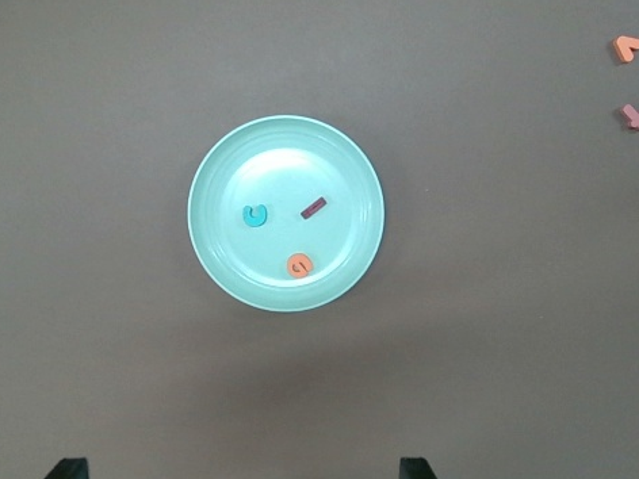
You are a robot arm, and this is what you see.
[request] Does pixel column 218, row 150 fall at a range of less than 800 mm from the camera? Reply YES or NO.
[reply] YES
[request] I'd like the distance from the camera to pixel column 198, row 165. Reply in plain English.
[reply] Pixel column 198, row 165 lies at roughly 544 mm from the camera.
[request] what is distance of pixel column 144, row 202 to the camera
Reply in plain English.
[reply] The distance from the camera to pixel column 144, row 202 comes out to 546 mm.
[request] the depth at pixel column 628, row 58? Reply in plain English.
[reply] The depth of pixel column 628, row 58 is 542 mm.
